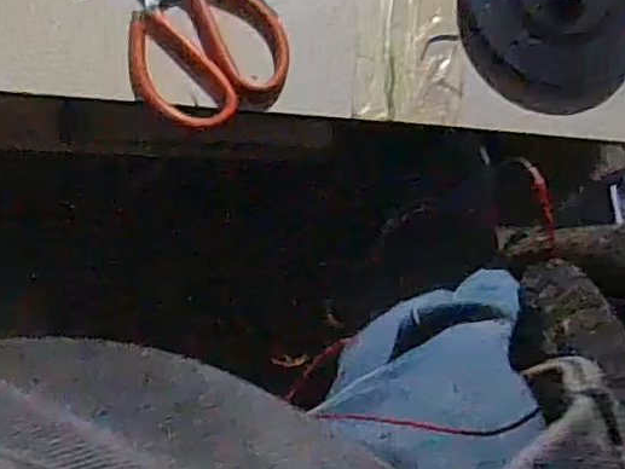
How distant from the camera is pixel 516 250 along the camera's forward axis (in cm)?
23.5

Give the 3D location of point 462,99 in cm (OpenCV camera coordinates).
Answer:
(10.6, -9.5, 50.9)

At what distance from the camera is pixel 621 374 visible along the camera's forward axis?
212 millimetres

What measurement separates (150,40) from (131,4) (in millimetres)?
28

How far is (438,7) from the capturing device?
20.32 inches

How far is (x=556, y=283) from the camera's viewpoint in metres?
0.222

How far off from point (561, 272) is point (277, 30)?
0.322 meters

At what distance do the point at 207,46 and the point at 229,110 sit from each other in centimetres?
5.0

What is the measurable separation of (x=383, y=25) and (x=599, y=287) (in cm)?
33.1

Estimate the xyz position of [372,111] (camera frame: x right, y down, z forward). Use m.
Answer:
(0.041, -0.086, 0.498)

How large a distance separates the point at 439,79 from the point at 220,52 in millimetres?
157

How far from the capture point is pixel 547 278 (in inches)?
8.82

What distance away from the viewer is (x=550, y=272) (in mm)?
224

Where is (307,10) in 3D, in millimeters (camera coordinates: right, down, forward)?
(-5, -160, 504)

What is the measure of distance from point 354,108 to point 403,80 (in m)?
0.040

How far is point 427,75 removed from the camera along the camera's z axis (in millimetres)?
506

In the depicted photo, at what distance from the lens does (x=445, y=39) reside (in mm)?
514

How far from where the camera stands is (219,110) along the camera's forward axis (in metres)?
0.473
